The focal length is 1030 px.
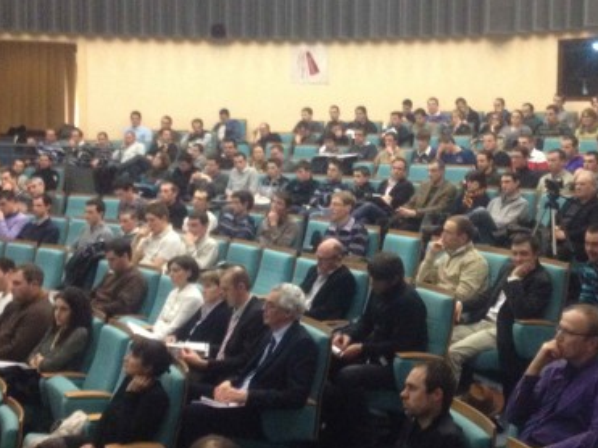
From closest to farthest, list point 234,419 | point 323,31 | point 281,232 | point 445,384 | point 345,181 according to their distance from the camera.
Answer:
point 445,384
point 234,419
point 281,232
point 345,181
point 323,31

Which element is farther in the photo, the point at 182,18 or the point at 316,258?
the point at 182,18

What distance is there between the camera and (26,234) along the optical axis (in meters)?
8.24

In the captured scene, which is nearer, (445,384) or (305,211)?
(445,384)

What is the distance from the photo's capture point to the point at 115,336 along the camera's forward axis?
4803 millimetres

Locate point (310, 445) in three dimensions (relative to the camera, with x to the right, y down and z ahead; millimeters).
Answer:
(52, 978, 4593)

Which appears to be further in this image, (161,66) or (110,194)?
(161,66)

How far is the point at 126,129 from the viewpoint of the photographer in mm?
13667

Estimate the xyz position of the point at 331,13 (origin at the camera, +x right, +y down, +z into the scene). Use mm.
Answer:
(432, -2833, 13747)

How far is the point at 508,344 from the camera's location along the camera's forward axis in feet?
15.7

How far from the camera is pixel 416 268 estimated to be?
6128mm

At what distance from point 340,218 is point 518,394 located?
3.06 m

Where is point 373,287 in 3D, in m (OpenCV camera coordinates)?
(0.34, 0.29, 4.76)

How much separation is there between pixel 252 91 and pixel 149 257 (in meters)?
7.62

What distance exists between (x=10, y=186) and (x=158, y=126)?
15.8 ft

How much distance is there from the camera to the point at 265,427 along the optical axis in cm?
438

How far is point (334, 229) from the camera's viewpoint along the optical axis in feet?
22.2

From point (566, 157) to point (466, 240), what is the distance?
2425 millimetres

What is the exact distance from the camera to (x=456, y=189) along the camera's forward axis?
751 cm

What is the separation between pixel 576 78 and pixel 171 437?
8672mm

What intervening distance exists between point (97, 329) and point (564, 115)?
6639mm

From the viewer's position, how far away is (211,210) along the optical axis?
8.93 m

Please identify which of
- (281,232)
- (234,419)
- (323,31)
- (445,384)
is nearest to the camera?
(445,384)
